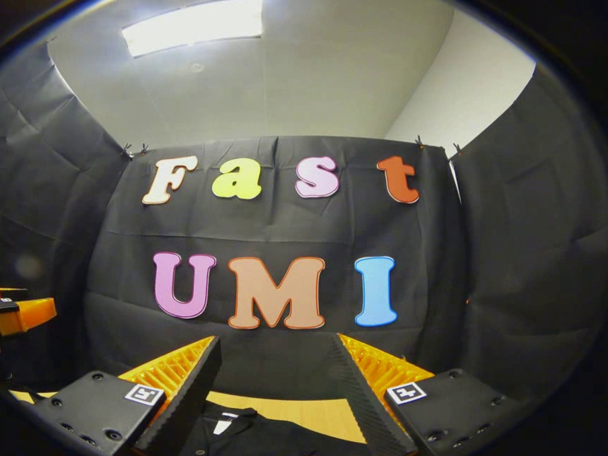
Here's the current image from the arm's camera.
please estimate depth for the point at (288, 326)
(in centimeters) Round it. 75 centimeters.
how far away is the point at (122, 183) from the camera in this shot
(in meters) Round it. 0.87 meters.
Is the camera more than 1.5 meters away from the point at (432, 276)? No.
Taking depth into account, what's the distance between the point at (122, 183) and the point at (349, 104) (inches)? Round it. 81 inches.
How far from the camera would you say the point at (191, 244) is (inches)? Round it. 33 inches.
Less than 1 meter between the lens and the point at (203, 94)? No.
